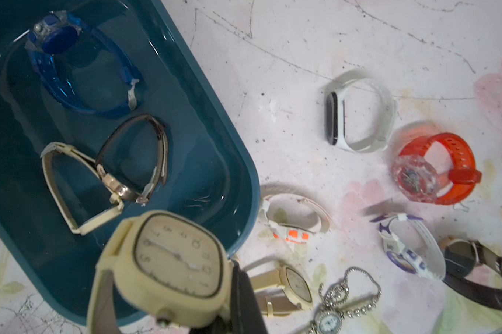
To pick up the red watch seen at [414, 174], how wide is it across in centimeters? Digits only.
7.6
